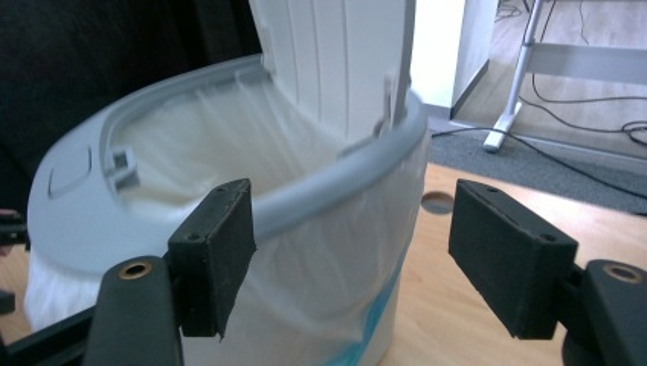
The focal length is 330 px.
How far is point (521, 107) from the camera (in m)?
1.828
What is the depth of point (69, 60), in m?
1.104
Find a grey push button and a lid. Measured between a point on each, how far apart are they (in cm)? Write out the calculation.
Grey push button: pixel (70, 171), depth ≈ 16.8 cm
Lid: pixel (336, 41), depth ≈ 18.3 cm
Gap in the image plane ≈ 15.4 cm
Depth gap = 18.3 - 16.8 = 1.5 cm
Distance = √(gap in the image plane² + depth gap²) = √(15.4² + 1.5²) = 15.5 cm
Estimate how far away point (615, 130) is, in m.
1.565
